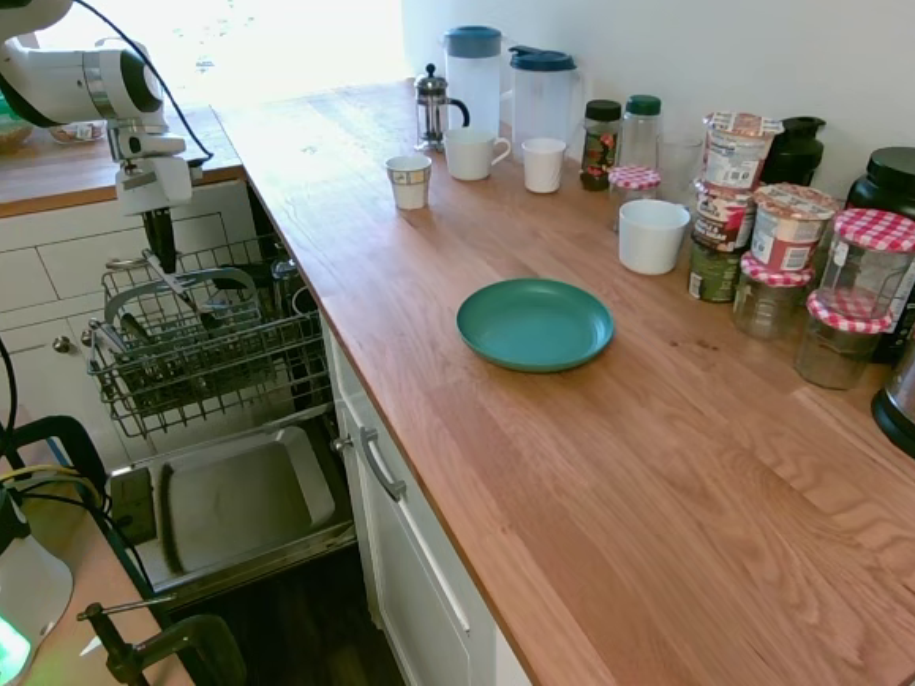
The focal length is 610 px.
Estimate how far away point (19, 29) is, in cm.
66.1
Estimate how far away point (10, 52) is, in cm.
73.8
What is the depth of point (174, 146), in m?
0.91
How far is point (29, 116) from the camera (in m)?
0.82
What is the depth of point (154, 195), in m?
0.92
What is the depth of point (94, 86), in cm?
81.8
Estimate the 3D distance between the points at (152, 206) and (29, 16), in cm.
33.3
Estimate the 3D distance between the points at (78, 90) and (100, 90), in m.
0.03
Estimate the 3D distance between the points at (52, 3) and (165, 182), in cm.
28.6
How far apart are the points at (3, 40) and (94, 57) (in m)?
0.14
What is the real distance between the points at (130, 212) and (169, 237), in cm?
9.6
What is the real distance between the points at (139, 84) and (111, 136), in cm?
12.5
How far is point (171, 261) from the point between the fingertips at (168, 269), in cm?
1.7
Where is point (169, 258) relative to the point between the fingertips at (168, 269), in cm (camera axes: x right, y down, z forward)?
0.8, -1.7, -1.1
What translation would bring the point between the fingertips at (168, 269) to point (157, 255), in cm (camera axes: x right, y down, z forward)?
-1.3, -2.2, -1.0
